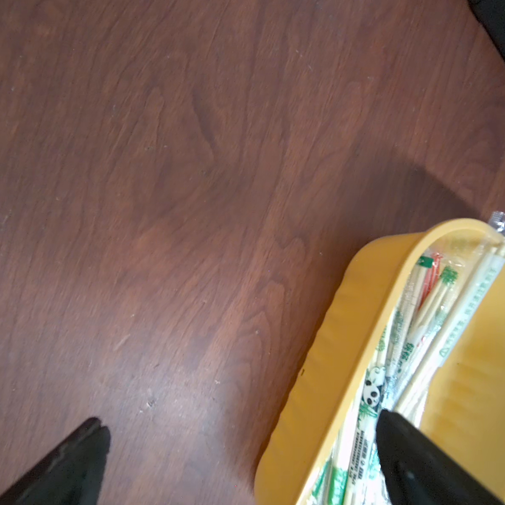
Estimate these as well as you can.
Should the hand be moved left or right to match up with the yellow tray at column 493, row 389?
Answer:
right
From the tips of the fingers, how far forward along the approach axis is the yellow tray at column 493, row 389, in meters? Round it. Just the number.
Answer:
0.09
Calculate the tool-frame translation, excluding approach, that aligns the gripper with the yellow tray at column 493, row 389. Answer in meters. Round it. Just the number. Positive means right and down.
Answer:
[0.19, 0.10]
